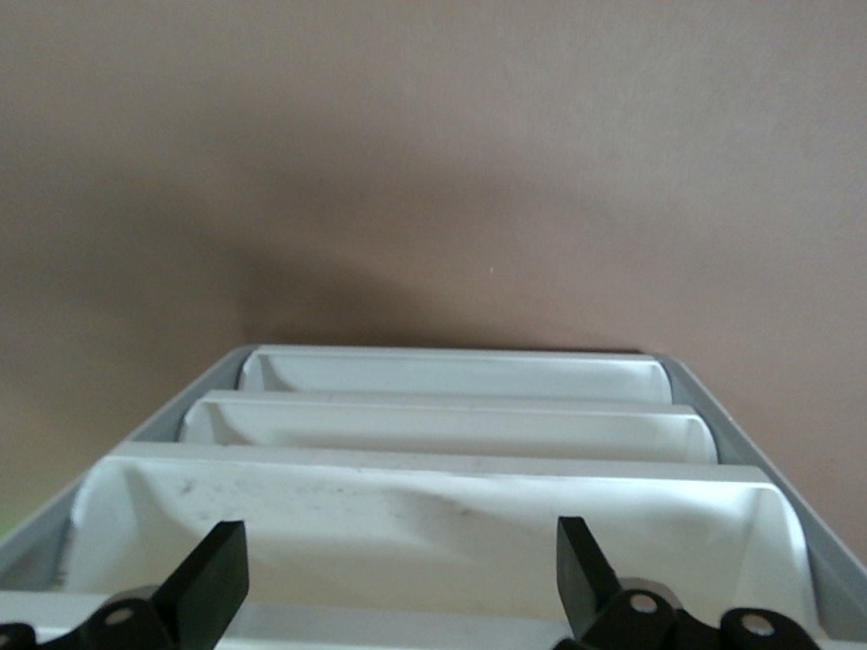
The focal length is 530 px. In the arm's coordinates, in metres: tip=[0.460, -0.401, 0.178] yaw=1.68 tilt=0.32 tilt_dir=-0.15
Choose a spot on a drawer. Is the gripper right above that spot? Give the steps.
Drawer: at (434, 522)
Where the gripper would land: (417, 462)
Error right in the image ≈ 0.005 m
Error up in the image ≈ -0.025 m
Image right, in the arm's axes = (cos(yaw), sin(yaw)) = (cos(1.68), sin(1.68)) = (-0.109, 0.994)
Image up, in the arm's axes = (-sin(yaw), cos(yaw)) = (-0.994, -0.109)
Move = error right × image right + error up × image up = 0.005 × (-0.109, 0.994) + (-0.025) × (-0.994, -0.109) = (0.024, 0.008) m
Target = tip + move = (0.460, -0.401) + (0.024, 0.008) = (0.484, -0.393) m
Length of the move = √(0.024² + 0.008²) = 0.025 m
Lined up (within 0.02 m)? 0.025 ≥ 0.02, so no
